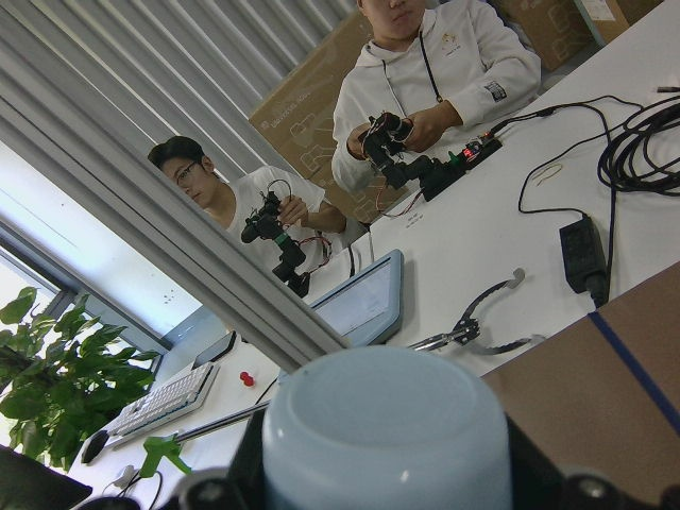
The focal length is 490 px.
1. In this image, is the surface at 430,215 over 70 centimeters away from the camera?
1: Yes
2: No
1
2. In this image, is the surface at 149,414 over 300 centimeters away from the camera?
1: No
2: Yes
1
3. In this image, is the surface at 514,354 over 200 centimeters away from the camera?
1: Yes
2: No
2
